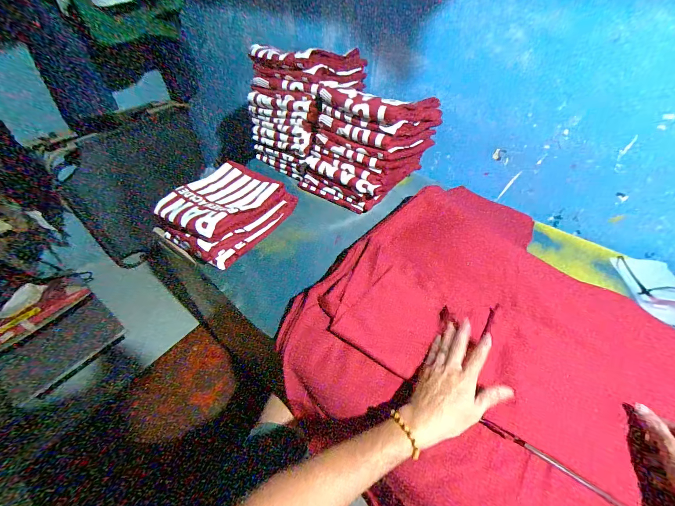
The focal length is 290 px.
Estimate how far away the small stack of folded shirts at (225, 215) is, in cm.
70.7
